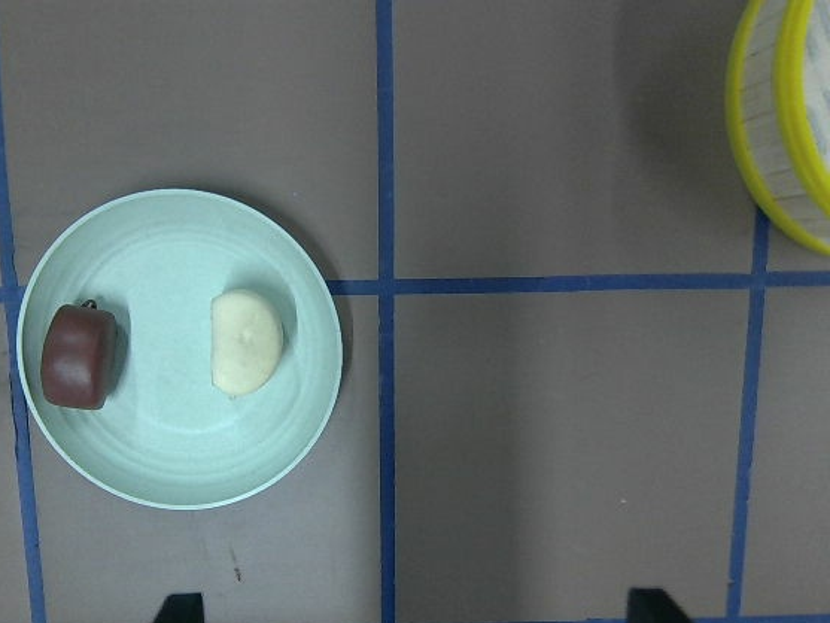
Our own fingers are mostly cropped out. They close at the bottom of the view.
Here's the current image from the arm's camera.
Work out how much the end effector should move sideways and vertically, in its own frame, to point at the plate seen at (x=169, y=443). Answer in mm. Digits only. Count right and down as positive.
-138, 29
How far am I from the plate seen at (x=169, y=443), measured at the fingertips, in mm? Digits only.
328
